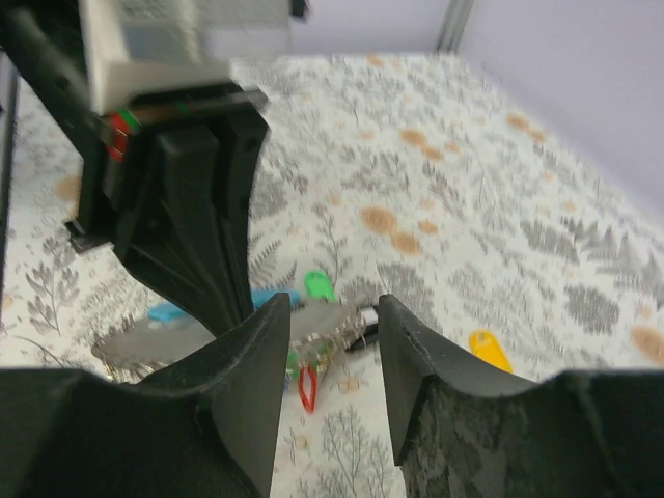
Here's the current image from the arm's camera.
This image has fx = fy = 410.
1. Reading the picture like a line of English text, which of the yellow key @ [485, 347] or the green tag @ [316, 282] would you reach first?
the green tag
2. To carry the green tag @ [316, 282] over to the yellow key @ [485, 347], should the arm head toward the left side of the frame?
no
